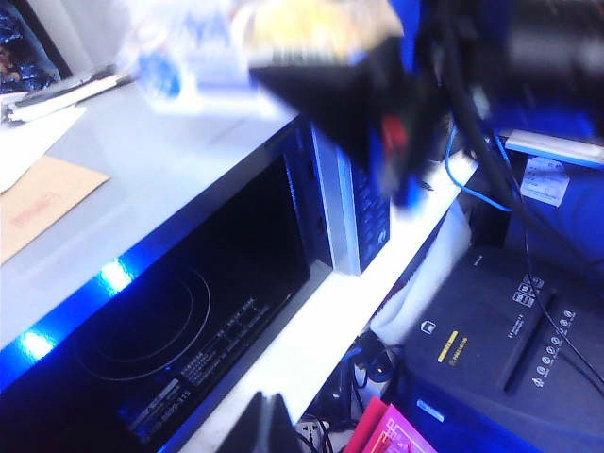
Input: Robot, is the brown envelope near 55,184 under 700 mm from your finger tips? Return a boolean.
Output: True
